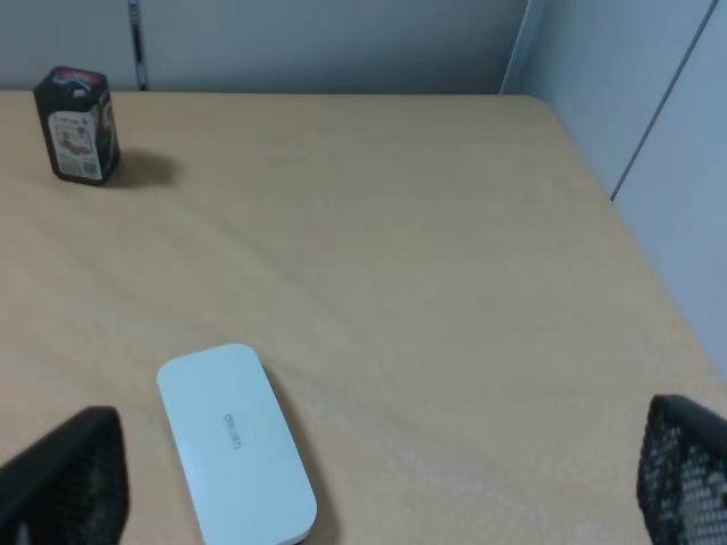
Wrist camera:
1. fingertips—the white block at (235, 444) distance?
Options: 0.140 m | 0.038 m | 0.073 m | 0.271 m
0.271 m
